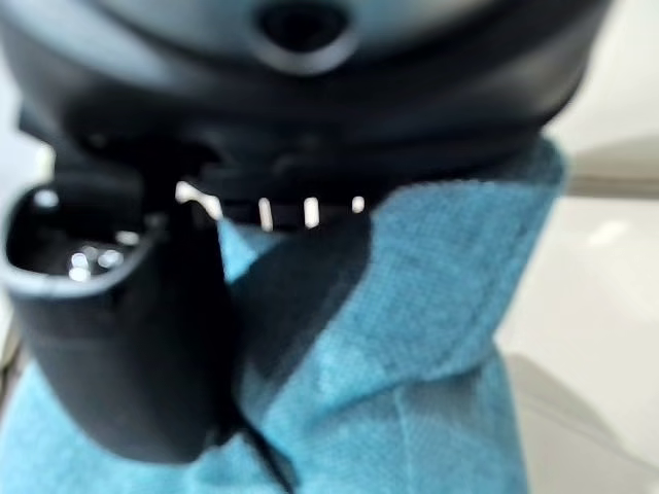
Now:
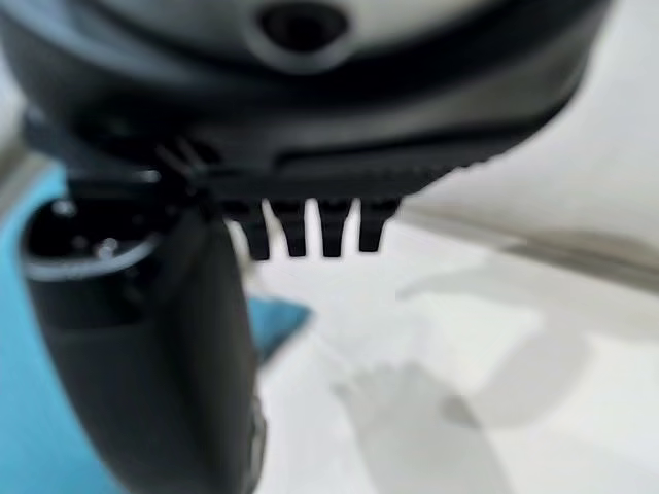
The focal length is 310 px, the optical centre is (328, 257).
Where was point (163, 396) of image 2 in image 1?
on the gripper
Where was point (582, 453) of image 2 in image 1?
[570, 342]
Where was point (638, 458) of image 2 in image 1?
[613, 335]
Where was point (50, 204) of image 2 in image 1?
on the gripper
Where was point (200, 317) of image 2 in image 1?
on the gripper
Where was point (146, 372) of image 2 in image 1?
on the gripper
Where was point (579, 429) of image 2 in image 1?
[565, 325]
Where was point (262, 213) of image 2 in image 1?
on the gripper
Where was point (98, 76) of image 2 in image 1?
on the gripper
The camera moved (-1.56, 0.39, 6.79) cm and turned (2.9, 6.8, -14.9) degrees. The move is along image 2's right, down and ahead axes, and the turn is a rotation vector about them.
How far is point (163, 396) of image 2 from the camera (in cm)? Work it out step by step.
Same point in image 1: it moves with the camera, so can't triangulate
Depth by eye ≈ 6.8 cm
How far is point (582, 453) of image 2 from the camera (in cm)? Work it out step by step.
Same point in image 1: (570, 342)
Lens distortion: small
With the camera's turn undone = (570, 342) rotated by (-2.9, -6.8, 14.9) degrees = (491, 404)
Disparity in x = 491 - 582 = -91 px
Pixels from centre = 491 - 328 = 163 px
Depth = (focal length · move right - pixels from centre · move ahead) / disparity = (310 · (-1.56) - 163 · 6.79) / (-91) = (-483.6 - 1106.77) / (-91) = -1590.37 / (-91) = 17.5 cm
